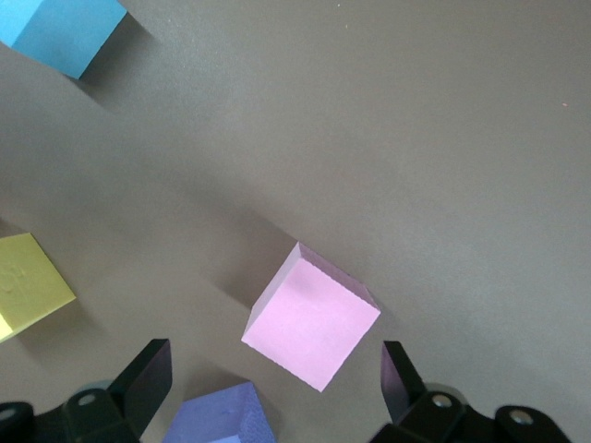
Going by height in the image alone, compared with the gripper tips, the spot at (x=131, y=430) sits lower.
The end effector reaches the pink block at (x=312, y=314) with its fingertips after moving 0.019 m to the right, 0.005 m up and 0.050 m forward.
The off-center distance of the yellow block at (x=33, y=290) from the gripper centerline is 0.172 m to the left.
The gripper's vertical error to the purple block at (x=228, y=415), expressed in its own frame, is 0.078 m down.
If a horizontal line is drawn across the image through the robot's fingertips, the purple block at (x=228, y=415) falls below it.
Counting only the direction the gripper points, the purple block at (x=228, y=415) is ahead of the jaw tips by 0.077 m.
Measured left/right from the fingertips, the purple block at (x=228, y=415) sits 0.039 m to the left.
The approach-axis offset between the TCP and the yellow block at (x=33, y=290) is 0.080 m.
